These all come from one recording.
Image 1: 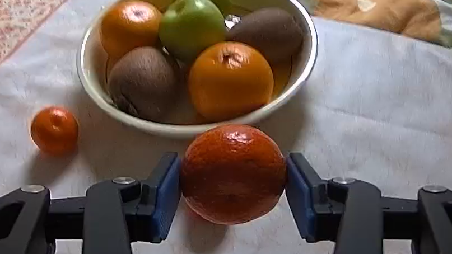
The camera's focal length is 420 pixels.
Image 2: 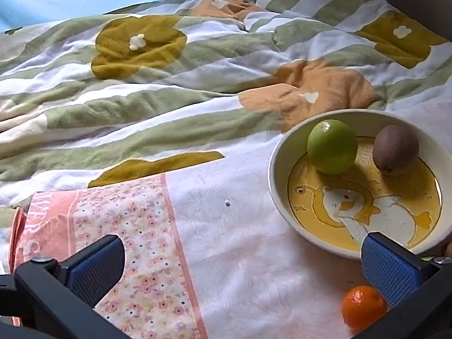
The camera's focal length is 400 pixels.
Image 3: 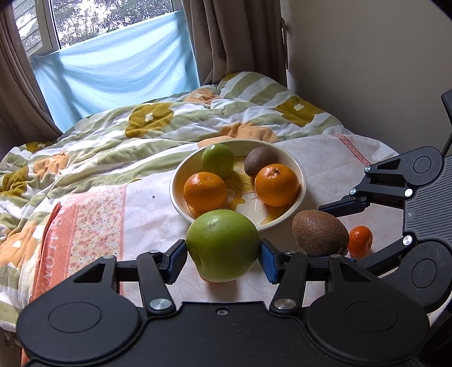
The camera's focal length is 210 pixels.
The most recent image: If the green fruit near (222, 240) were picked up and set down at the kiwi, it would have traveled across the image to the right.
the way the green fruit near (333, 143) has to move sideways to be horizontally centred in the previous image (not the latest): left.
